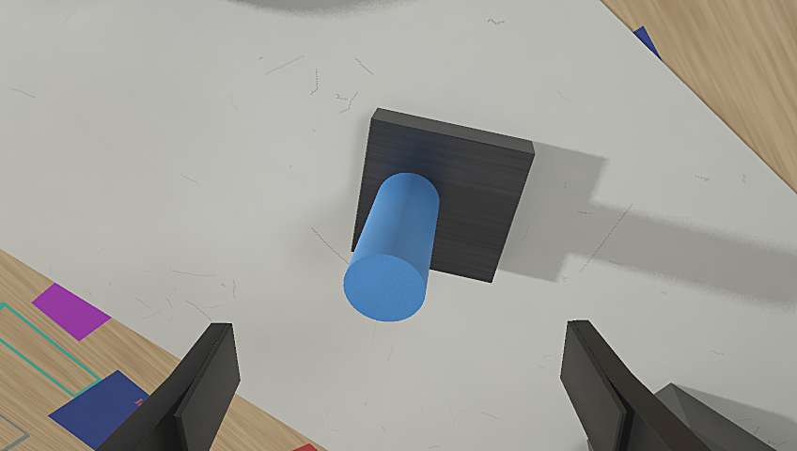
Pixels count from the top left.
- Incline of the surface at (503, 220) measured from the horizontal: 0°
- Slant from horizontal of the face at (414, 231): 90°
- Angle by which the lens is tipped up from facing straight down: 31°
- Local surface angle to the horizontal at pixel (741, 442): 90°
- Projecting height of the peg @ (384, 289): 0.065 metres
